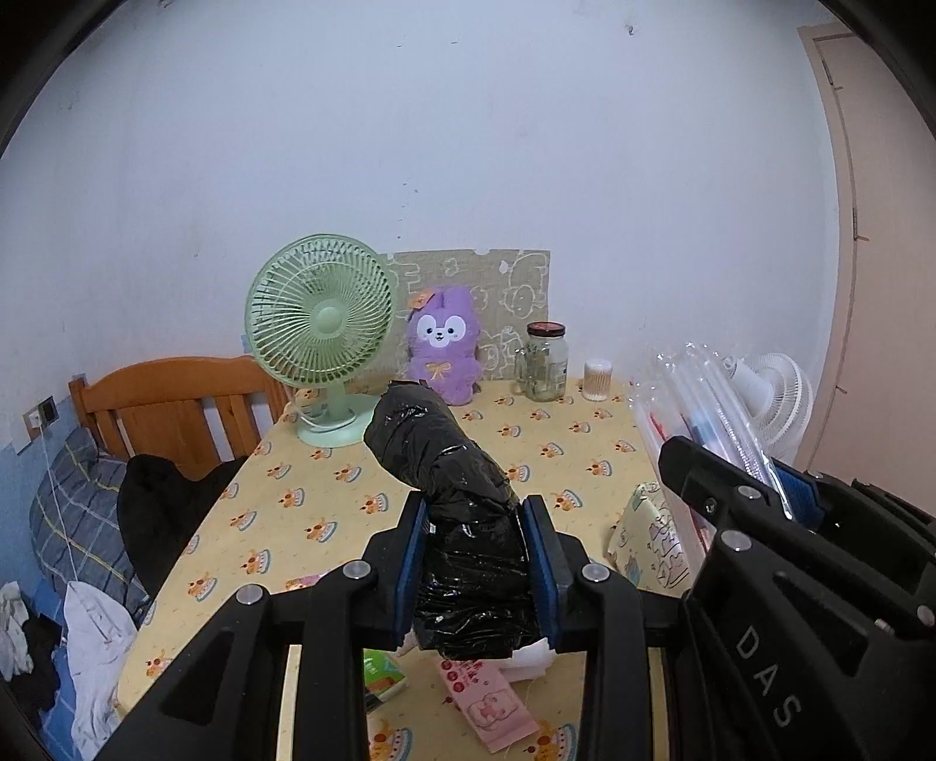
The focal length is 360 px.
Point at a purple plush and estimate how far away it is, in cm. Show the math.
Pixel: (443, 331)
Opposite edges: (409, 345), (475, 345)
Apparent span = 475 − 409 = 66 px
True span ≈ 12.6 cm
Distance = focal length × true span ÷ apparent span = 360 × 12.6 ÷ 66 = 68.7 cm
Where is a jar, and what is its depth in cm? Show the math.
Pixel: (544, 357)
Opposite edges: (541, 321), (541, 401)
Apparent span = 401 − 321 = 80 px
True span ≈ 15.2 cm
Distance = focal length × true span ÷ apparent span = 360 × 15.2 ÷ 80 = 68.4 cm
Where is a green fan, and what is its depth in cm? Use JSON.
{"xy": [320, 305], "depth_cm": 42.0}
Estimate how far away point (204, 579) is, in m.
0.289
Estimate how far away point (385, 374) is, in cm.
77.0
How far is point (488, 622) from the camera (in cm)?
9.3
